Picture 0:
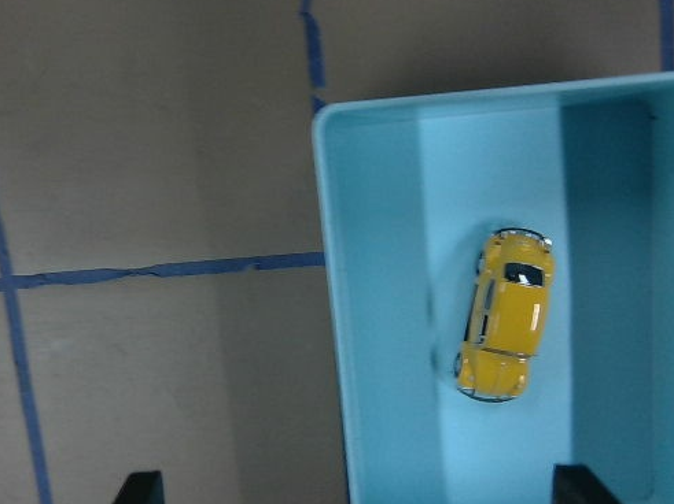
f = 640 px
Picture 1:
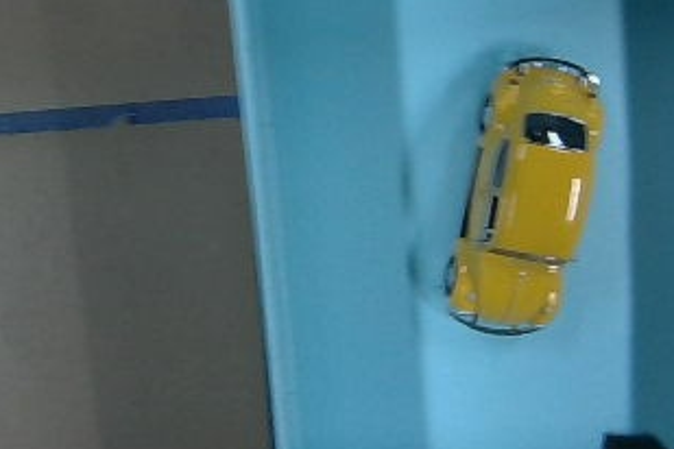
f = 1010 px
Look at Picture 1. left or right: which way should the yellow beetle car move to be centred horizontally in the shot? Left
